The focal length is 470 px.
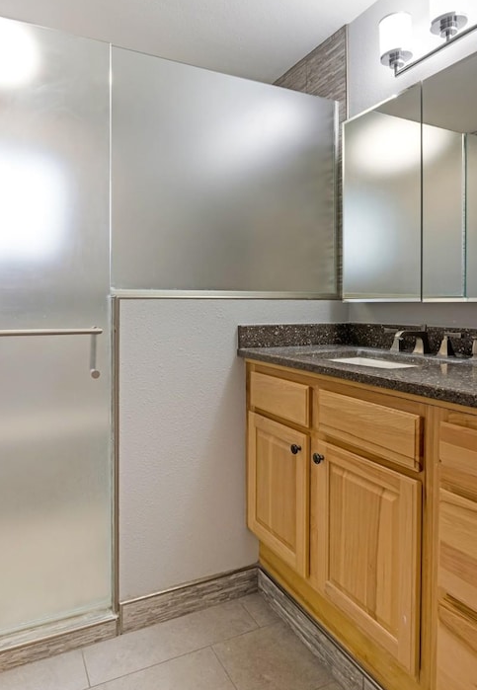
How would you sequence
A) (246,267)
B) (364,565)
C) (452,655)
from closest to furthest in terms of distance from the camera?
(452,655)
(364,565)
(246,267)

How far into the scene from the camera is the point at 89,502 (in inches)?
64.3

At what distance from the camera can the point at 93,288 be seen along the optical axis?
62.4 inches

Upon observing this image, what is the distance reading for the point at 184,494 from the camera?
5.90 ft

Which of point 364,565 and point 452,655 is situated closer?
point 452,655

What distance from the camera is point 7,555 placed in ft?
4.97

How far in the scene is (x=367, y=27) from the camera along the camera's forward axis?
200 cm

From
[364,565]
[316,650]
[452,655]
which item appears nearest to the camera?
[452,655]

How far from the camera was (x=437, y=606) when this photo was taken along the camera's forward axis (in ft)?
3.64

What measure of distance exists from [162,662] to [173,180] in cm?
166

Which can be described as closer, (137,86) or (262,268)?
(137,86)

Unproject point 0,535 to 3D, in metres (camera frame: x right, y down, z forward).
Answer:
(-0.77, 0.62, 1.50)

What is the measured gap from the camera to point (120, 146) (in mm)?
1622

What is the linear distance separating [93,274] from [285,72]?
1.68 meters

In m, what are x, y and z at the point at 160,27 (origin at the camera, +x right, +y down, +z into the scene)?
(-0.36, -1.44, 2.08)

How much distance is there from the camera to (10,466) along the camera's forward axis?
1.50m

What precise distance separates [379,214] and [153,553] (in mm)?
1607

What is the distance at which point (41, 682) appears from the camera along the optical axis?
1453mm

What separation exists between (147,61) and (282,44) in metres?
0.89

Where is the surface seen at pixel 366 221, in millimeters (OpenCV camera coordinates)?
(545, -529, 2020)

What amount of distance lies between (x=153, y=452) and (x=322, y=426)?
64cm

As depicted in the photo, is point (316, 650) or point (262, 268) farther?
point (262, 268)

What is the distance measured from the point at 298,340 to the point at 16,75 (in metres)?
1.40
